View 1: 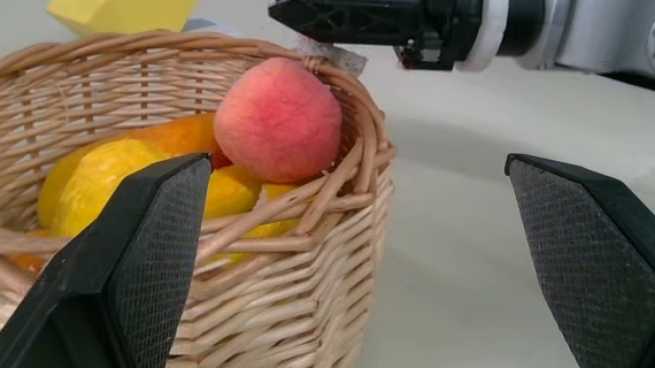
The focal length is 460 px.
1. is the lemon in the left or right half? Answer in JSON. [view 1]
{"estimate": "left"}
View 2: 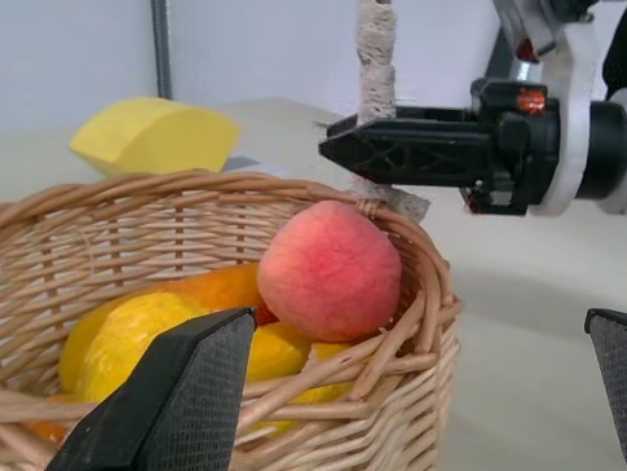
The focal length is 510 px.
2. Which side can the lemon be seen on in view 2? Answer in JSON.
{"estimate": "left"}
